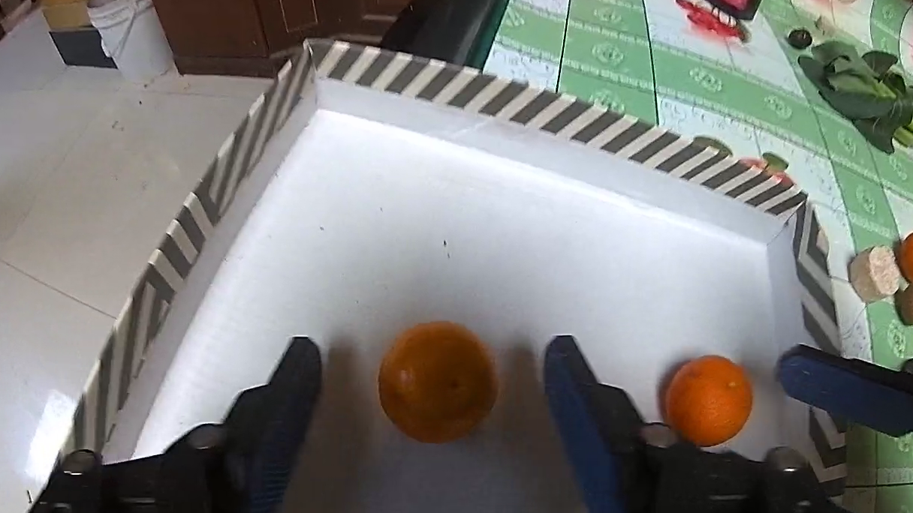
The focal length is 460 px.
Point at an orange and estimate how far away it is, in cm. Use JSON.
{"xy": [439, 385], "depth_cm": 10.9}
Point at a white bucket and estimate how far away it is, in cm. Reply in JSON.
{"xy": [122, 13], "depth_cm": 119.4}
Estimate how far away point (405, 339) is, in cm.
11.7
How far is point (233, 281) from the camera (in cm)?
14.7
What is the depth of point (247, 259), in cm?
15.2
